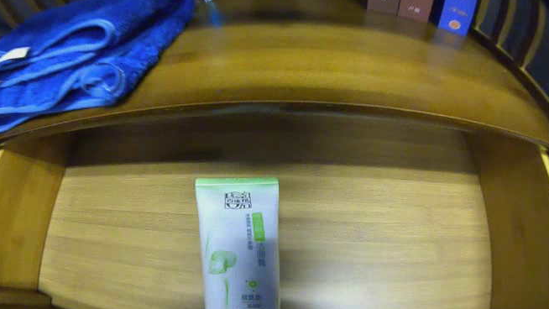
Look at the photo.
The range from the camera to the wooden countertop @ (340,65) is 16.9 centimetres.
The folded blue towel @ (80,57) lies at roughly 13.7 centimetres from the camera.
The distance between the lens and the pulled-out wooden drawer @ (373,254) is 20.7 centimetres.
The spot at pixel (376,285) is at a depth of 19.3 centimetres.
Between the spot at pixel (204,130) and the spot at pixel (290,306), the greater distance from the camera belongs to the spot at pixel (204,130).
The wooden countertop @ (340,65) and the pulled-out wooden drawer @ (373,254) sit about 17.0 centimetres from each other.
